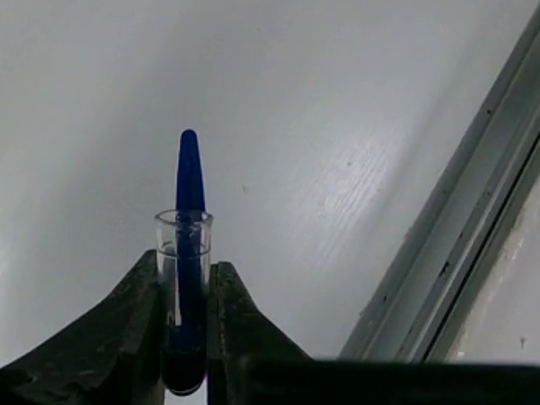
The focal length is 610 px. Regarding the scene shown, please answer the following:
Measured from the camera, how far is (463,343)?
16.21 inches

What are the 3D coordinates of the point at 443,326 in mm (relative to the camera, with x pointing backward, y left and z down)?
(-418, -114, 83)

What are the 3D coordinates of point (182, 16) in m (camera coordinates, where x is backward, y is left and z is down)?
(-0.360, 0.053, -0.111)

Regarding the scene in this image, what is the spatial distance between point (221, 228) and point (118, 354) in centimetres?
27.6

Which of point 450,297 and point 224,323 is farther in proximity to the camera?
point 450,297

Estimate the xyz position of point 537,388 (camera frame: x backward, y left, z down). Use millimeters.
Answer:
(-35, -15, 10)

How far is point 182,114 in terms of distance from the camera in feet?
1.168

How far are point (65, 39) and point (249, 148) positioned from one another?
12.3cm

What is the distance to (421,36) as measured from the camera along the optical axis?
16.67 inches

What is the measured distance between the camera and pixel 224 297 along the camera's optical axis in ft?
0.370

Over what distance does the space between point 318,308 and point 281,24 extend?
0.178m

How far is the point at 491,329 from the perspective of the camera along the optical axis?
0.421 meters

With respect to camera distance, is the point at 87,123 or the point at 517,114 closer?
the point at 87,123

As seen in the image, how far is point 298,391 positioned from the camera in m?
0.034

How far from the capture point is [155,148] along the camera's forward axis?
13.71 inches

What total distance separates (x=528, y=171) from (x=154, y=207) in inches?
10.72

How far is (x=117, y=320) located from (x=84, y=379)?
26 mm

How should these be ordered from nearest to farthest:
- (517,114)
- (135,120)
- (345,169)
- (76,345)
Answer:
(76,345) → (135,120) → (345,169) → (517,114)

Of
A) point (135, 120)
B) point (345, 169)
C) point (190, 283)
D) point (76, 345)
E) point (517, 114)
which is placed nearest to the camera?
point (76, 345)

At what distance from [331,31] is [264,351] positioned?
0.339 meters

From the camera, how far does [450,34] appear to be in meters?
0.433

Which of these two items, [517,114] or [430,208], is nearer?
[430,208]

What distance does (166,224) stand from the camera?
4.37 inches
